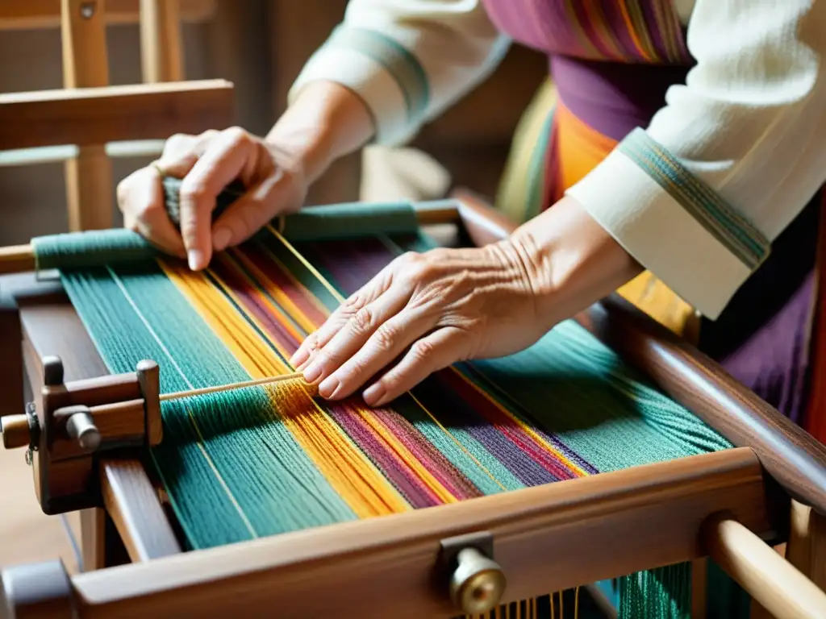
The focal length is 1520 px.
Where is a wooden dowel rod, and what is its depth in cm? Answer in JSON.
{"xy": [236, 385], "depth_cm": 96.5}
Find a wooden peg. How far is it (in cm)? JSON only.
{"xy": [151, 400], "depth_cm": 89.1}
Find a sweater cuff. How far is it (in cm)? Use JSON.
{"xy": [673, 222], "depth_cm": 103.5}
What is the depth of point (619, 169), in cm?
103.9
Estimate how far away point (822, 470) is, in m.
0.889
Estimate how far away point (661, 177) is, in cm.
103.2
